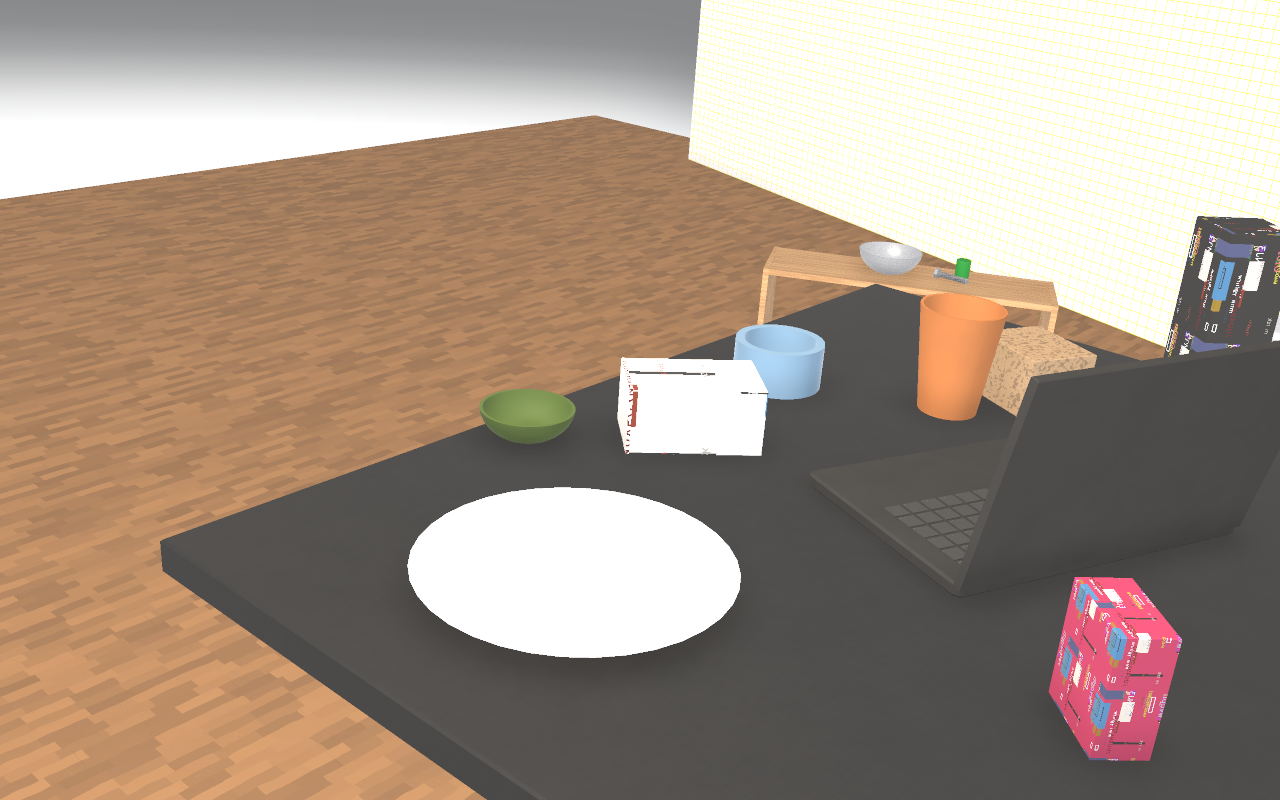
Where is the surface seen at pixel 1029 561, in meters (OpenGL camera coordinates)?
(0.299, -0.124, -0.997)

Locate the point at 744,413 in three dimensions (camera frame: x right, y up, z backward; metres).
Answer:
(0.095, -0.012, -1.178)

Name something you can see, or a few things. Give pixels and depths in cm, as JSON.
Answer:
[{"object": "bowl", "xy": [527, 414], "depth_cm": 123.0}, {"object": "box", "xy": [1113, 668], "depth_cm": 78.6}]

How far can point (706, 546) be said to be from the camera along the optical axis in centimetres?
100.2

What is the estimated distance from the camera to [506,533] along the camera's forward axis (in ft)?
3.332

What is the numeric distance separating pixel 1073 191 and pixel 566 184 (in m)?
2.277

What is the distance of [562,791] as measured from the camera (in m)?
0.754

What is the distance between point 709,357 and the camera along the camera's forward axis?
142.5 centimetres

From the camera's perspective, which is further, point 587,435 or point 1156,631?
point 587,435

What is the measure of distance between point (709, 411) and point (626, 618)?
11.80 inches

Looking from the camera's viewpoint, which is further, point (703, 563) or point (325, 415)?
point (325, 415)

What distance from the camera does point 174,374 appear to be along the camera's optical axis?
354.6 cm

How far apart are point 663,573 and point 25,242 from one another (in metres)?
4.216

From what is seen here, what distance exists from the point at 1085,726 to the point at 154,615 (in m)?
2.053

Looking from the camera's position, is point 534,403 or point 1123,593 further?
point 534,403

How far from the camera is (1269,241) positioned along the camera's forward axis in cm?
131.2

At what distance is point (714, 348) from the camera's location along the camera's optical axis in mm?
1452

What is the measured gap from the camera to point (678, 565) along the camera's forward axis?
3.240ft
